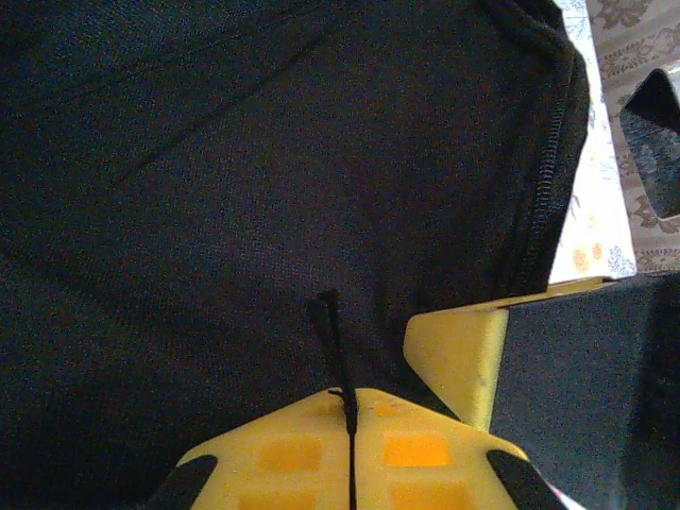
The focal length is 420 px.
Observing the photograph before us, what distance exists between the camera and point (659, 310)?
9.8 centimetres

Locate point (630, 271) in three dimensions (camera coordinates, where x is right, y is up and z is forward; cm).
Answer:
(37.5, -2.1, 53.5)

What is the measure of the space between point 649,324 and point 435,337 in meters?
0.055

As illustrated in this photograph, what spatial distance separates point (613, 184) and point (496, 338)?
53.4cm

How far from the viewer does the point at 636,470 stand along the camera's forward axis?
9.8cm

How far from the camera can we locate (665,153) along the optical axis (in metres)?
0.127

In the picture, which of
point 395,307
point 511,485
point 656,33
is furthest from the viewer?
point 656,33

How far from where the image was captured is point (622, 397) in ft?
0.325

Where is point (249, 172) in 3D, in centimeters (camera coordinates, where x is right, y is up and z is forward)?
(-3.4, 3.0, 15.1)

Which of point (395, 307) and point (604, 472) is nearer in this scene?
point (604, 472)

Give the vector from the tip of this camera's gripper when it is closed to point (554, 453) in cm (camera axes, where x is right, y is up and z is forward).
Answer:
(5.2, -1.6, 1.0)

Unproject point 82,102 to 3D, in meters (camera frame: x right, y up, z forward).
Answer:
(-0.081, 0.047, 0.127)

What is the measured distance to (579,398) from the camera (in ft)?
0.335

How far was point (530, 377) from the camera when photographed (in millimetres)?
106

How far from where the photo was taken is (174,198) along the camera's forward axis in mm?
135

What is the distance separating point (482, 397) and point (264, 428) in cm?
6.3

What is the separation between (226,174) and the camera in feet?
0.478

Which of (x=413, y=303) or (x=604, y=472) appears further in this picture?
(x=413, y=303)

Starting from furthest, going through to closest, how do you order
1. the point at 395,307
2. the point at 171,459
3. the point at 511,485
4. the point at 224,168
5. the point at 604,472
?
the point at 395,307
the point at 224,168
the point at 171,459
the point at 604,472
the point at 511,485

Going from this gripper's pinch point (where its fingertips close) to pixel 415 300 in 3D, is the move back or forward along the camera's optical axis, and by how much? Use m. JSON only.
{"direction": "forward", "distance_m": 0.102}

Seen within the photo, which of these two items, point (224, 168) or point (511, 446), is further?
point (224, 168)

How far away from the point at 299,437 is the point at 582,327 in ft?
0.246

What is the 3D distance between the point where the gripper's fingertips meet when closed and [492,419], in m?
0.041

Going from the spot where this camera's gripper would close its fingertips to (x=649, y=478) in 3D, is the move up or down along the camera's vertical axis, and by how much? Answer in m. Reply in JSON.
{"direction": "down", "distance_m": 0.019}

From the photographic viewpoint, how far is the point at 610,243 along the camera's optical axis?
51.4cm

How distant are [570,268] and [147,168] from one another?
45.7 centimetres
